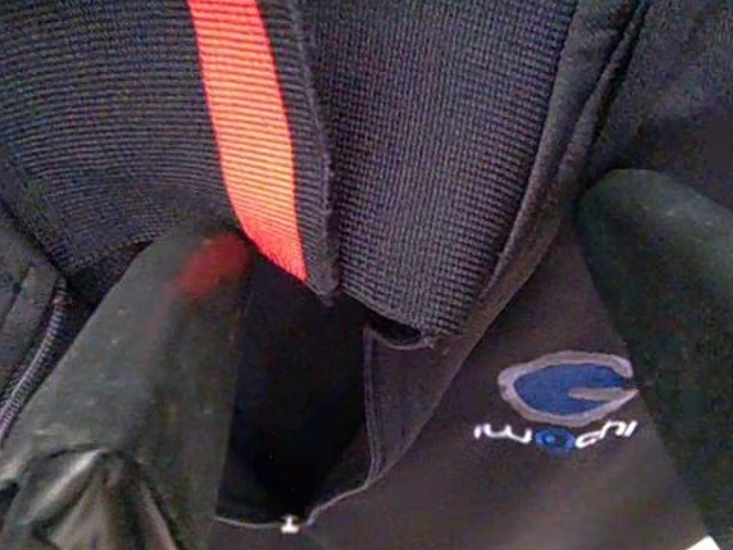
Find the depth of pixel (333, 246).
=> 9.6 centimetres.
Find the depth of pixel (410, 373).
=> 13.9 centimetres.
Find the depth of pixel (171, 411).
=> 6.2 centimetres.
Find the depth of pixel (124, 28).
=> 8.8 centimetres.
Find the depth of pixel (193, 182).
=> 10.0 centimetres.
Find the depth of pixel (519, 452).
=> 19.2 centimetres.
